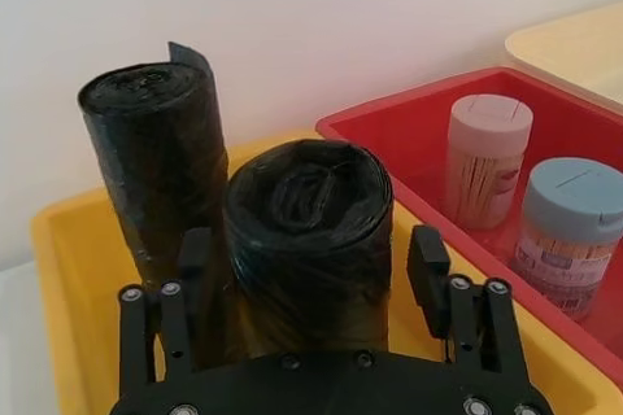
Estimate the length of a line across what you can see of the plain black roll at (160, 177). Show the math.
True span ~ 4.9 cm
Endpoints: (109, 194), (226, 156)
Apparent span = sqrt((226 - 109)**2 + (194 - 156)**2) = 123 px
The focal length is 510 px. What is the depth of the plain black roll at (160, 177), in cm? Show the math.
Distance = focal length * true span / apparent span = 510 * 4.9 / 123 = 20.3 cm
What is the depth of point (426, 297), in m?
0.161
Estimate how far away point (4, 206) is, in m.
0.348
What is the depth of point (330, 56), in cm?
40.9
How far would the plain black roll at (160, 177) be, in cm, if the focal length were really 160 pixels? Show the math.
Distance = focal length * true span / apparent span = 160 * 4.9 / 123 = 6.4 cm
